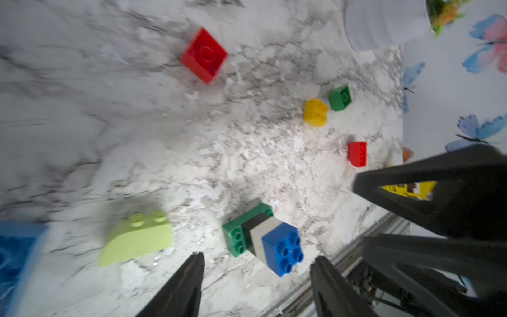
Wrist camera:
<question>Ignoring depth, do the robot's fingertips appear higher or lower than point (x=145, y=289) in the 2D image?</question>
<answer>higher</answer>
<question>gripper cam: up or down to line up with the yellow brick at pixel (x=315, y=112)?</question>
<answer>up</answer>
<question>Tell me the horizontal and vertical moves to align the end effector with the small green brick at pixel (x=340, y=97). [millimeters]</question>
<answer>right by 143 mm, up by 42 mm</answer>
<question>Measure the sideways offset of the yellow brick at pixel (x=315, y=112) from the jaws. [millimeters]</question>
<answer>right by 91 mm</answer>
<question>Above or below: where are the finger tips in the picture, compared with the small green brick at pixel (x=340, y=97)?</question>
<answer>below</answer>
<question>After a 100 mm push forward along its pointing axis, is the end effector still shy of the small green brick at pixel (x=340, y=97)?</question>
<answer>yes</answer>
